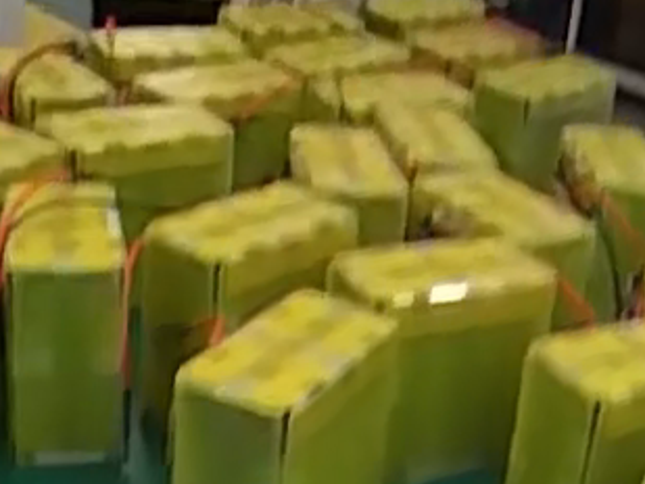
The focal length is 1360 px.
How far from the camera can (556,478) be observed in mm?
787

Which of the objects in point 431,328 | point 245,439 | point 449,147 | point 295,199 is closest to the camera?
point 245,439

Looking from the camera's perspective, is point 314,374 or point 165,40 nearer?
point 314,374

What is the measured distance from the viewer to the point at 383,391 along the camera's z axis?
863mm

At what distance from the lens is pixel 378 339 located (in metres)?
0.81

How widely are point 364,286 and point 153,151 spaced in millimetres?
275

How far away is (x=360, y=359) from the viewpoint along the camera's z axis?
0.78 m

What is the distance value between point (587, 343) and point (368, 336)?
133mm

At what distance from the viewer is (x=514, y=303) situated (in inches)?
35.20

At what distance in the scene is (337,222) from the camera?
3.198 ft

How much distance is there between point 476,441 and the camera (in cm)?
93.6

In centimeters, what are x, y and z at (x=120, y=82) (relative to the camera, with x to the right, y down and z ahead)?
(-17.6, -14.0, 122.3)

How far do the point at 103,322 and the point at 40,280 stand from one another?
45 millimetres

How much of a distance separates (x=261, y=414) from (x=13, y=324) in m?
0.21

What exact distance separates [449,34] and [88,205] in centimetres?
67.8

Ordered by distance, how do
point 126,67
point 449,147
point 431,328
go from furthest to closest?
point 126,67 → point 449,147 → point 431,328

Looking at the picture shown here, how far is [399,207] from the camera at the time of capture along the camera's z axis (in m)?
1.01

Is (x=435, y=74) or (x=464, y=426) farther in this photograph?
(x=435, y=74)

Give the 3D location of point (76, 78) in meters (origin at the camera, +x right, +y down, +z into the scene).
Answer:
(-0.207, -0.138, 1.183)

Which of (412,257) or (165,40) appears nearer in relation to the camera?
(412,257)

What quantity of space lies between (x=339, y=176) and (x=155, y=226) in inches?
6.66

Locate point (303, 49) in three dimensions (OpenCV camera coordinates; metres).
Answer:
(-0.017, -0.183, 1.309)

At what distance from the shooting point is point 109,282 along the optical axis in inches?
33.95
